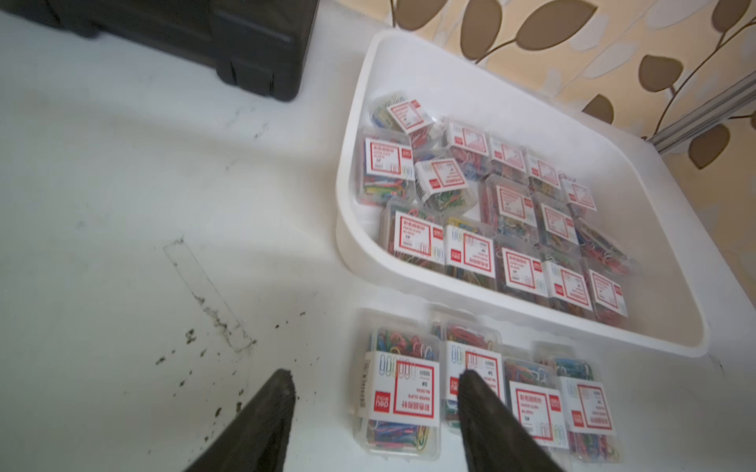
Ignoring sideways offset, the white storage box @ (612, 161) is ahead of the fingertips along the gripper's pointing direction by 0.286 m.
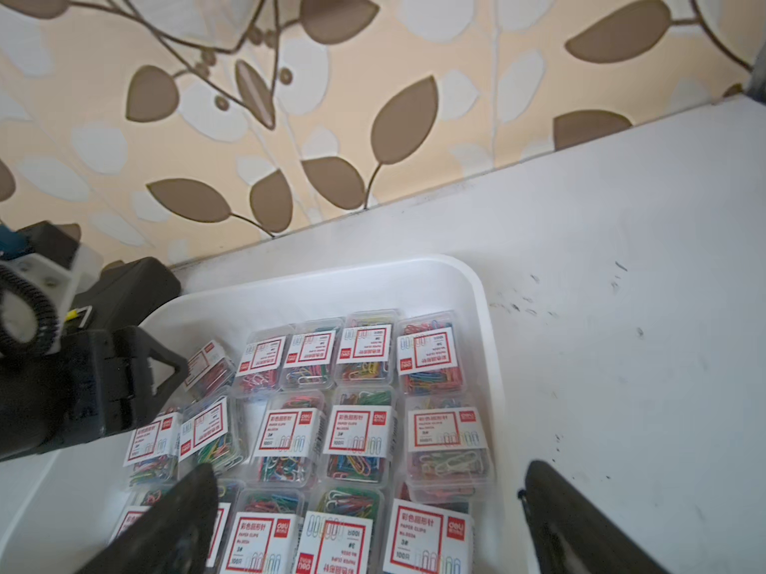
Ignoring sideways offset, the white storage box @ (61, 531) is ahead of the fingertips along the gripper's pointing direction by 0.107 m.
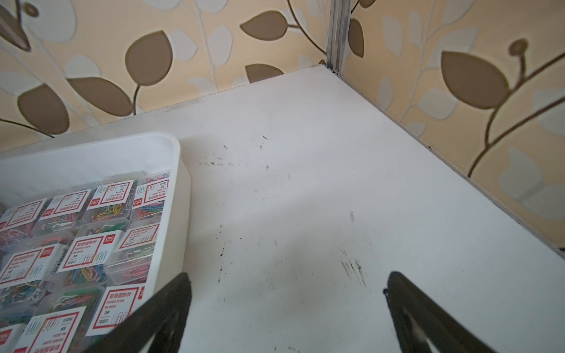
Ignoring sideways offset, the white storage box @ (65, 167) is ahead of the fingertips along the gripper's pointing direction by 0.173 m.
